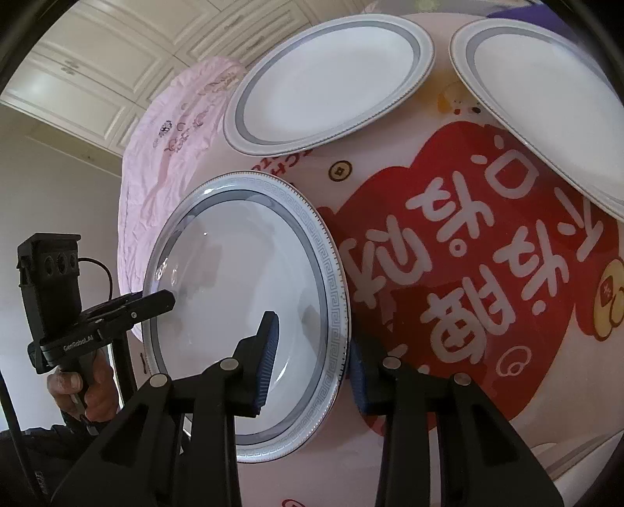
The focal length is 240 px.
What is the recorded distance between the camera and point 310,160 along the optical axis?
0.527 ft

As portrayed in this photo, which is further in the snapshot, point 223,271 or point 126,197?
point 126,197

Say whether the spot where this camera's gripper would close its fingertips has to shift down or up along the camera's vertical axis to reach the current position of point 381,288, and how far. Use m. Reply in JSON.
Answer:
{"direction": "up", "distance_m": 0.021}

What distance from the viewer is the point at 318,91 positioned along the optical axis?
17.6 cm

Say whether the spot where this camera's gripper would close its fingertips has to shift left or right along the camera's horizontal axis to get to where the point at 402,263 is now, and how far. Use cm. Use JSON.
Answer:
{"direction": "right", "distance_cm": 4.7}

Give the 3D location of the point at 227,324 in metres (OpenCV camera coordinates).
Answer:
(-0.054, 0.045, 0.152)

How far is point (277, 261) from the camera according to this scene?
0.14 meters

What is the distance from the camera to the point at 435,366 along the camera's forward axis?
9.6cm

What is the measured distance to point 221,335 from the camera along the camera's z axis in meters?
0.15

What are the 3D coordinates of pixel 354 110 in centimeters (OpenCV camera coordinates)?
(3.5, -10.8, 15.1)

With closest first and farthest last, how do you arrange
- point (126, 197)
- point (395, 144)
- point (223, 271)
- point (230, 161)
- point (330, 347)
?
point (330, 347) → point (395, 144) → point (223, 271) → point (230, 161) → point (126, 197)

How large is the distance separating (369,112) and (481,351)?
14.0 centimetres

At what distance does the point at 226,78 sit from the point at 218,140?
2.062ft

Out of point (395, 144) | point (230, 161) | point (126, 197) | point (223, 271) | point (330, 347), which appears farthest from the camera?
point (126, 197)

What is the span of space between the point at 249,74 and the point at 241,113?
6.0 cm

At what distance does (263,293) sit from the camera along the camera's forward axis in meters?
0.14

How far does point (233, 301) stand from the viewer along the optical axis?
0.15 m

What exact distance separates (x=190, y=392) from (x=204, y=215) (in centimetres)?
13.2

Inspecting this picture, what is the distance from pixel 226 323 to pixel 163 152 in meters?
0.71

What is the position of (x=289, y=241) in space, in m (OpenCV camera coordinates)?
(-0.010, -0.009, 0.132)

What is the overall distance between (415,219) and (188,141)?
0.67m

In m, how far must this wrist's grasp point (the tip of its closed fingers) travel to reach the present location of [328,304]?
0.03

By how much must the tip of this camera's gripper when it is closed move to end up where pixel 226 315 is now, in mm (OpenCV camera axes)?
(-56, 3, 24)

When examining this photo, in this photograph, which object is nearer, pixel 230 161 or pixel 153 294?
pixel 153 294

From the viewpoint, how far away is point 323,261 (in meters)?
0.11

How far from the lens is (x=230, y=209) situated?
154mm

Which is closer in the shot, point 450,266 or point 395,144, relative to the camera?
point 450,266
